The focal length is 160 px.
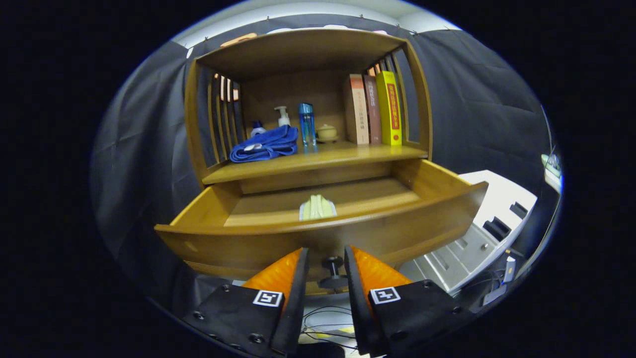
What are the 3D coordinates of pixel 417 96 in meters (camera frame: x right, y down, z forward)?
(0.236, -0.253, 0.290)

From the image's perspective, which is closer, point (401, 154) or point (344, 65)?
point (401, 154)

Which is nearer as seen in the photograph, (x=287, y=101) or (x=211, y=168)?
(x=211, y=168)

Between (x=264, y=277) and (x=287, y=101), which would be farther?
(x=287, y=101)

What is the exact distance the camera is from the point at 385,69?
0.387 m

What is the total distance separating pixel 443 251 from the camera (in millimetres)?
329

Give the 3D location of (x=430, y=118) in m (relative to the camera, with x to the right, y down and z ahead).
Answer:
(0.253, -0.181, 0.286)

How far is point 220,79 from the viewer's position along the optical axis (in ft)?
1.099

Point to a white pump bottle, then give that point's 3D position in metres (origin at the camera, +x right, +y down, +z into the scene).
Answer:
[283,117], at (-0.149, -0.301, 0.562)

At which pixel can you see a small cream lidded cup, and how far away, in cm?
[327,132], 55.5 cm

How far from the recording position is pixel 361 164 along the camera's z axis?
480mm

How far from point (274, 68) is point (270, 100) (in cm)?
16.2

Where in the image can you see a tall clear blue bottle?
[307, 124]

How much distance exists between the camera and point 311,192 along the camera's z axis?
0.458 m

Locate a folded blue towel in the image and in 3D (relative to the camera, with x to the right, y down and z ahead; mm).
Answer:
(266, 144), at (-151, -127, 409)

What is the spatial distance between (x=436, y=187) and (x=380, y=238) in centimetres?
25.6

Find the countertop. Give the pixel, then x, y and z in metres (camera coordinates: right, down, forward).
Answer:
[318,158], at (-0.009, -0.069, 0.355)

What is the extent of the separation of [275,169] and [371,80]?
1.474 ft

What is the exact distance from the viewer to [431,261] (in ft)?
1.192

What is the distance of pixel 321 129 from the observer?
55.2 centimetres

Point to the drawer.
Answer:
(318, 239)

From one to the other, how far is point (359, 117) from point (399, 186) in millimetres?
271

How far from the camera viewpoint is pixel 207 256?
13.7 centimetres
